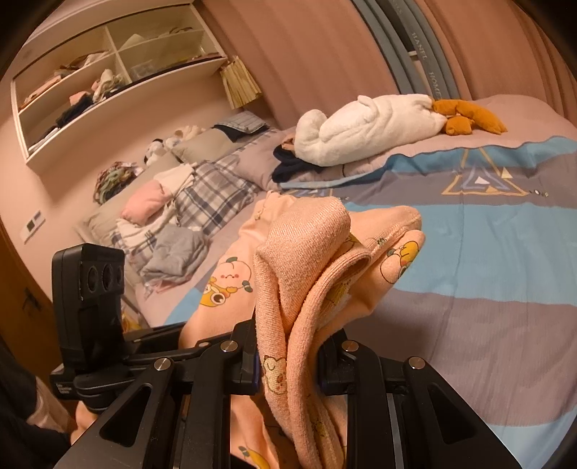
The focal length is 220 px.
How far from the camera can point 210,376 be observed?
0.061 metres

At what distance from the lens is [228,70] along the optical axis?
1297mm

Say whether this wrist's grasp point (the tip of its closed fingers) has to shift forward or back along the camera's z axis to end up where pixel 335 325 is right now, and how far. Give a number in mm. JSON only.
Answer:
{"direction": "back", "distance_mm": 44}

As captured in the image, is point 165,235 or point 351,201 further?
point 165,235

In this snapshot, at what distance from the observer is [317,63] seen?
1073mm

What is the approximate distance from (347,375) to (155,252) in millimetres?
824

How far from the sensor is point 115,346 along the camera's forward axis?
118 mm

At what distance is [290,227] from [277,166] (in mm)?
937

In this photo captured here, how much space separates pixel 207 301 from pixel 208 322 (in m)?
0.016

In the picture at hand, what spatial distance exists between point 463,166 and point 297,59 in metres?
1.323

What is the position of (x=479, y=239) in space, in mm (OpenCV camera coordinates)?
(337, -16, 284)

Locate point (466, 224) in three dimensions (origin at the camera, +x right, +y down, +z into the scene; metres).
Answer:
(0.343, -0.046, 0.328)

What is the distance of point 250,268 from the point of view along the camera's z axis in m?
0.170

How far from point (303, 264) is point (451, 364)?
25.0 cm

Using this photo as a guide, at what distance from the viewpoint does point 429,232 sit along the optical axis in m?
0.368

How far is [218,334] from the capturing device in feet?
0.446

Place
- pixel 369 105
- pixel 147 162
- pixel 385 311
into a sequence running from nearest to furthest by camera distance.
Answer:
1. pixel 385 311
2. pixel 369 105
3. pixel 147 162

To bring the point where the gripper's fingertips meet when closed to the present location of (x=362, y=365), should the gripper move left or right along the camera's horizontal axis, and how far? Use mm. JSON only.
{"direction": "right", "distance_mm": 25}

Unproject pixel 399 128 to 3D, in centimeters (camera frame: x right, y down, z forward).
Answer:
(34.6, -37.3, 55.7)

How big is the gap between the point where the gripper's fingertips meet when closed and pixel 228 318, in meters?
0.047

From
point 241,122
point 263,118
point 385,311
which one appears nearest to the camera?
point 385,311

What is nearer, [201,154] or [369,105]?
[369,105]

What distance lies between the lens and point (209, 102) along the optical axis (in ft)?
4.745

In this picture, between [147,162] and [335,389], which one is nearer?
[335,389]

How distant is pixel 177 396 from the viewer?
61 mm

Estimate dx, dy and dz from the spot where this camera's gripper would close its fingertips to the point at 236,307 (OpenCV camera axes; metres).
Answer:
(-0.038, 0.005, 0.021)

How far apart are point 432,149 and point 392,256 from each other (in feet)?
1.912
